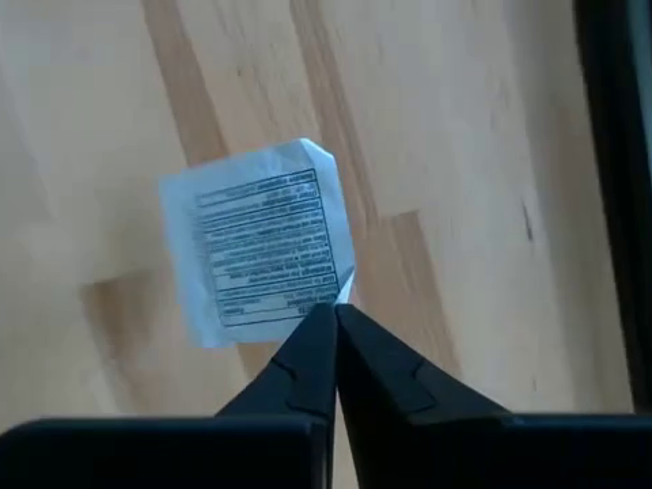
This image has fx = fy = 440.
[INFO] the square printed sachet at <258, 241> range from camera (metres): 0.12
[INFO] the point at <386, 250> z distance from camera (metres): 0.15
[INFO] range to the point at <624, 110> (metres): 0.15
